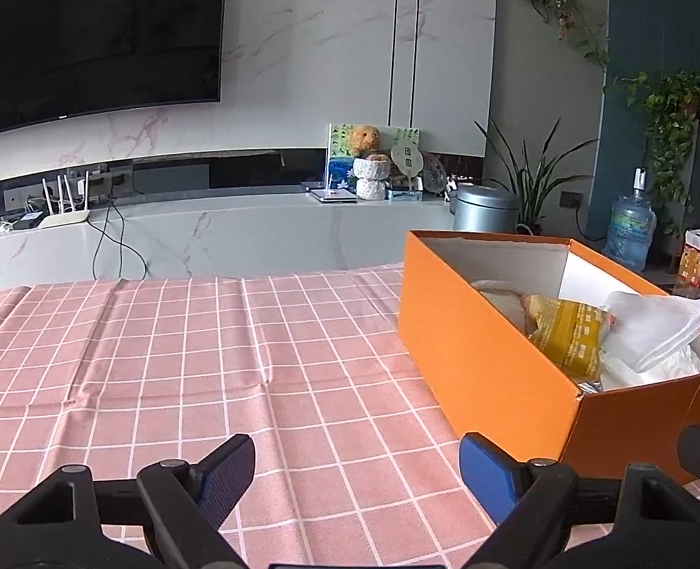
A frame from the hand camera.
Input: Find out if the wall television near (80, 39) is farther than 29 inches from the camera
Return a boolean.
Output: True
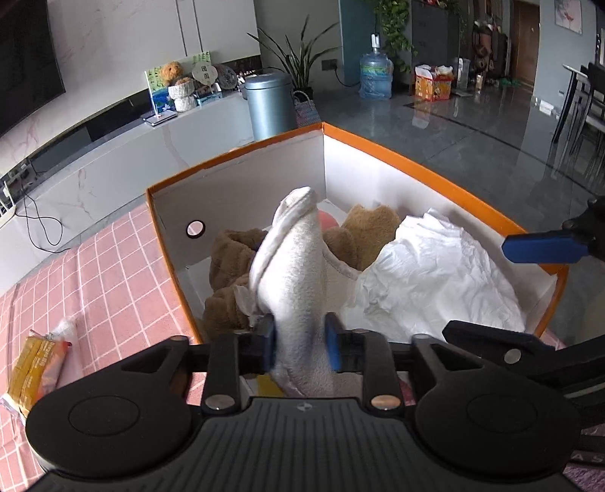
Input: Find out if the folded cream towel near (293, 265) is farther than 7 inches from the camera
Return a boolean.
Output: False
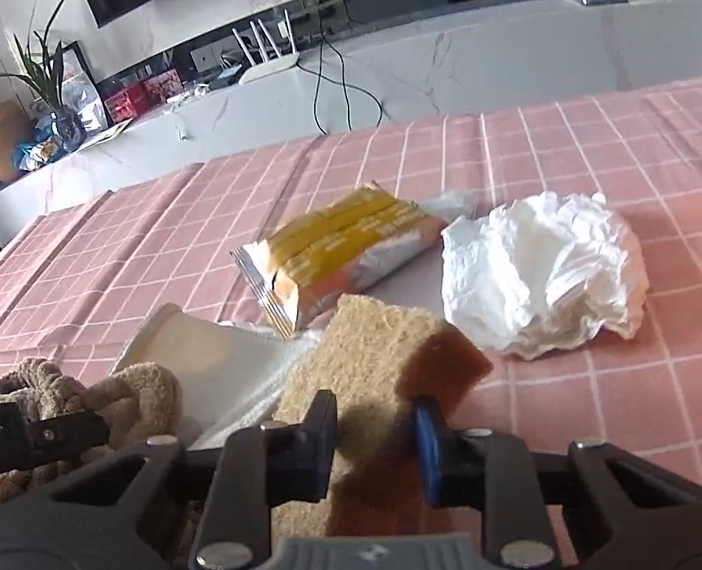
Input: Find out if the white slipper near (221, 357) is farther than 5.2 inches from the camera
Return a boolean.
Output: True
